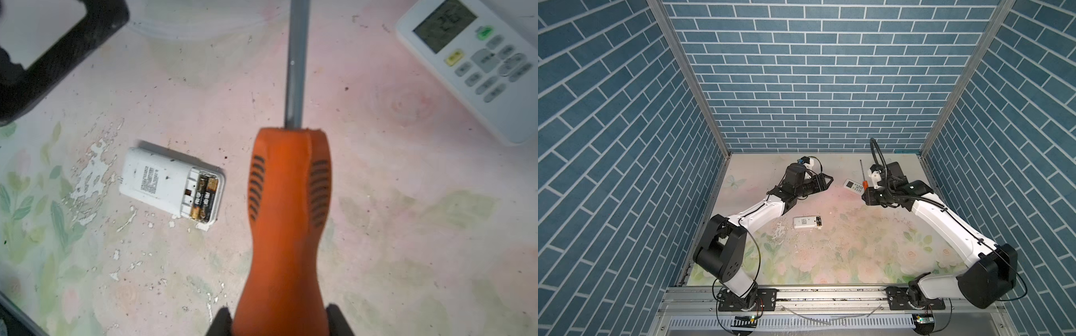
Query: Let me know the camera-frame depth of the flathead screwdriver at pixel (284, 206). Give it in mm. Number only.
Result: 64
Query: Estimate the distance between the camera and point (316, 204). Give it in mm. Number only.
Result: 66
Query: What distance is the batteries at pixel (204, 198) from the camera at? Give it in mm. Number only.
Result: 287
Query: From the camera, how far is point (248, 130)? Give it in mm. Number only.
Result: 287
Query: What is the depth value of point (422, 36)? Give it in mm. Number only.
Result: 218
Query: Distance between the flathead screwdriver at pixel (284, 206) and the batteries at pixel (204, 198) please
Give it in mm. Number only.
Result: 235
